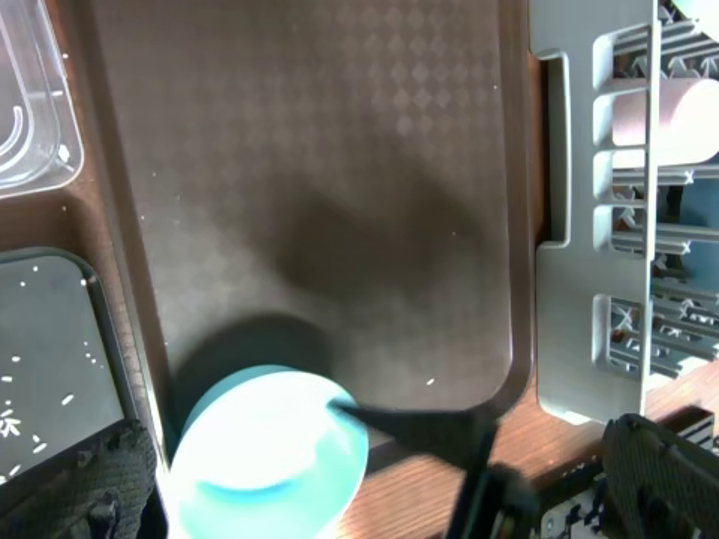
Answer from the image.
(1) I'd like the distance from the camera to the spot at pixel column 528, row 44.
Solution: about 37.7 centimeters
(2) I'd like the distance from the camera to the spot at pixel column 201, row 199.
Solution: about 29.2 centimeters
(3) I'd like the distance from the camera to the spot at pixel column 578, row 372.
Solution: about 40.4 centimeters
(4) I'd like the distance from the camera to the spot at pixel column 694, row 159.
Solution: about 34.9 centimeters
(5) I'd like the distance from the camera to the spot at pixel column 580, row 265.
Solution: about 38.3 centimeters
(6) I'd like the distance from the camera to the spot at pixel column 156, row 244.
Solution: about 28.5 centimeters
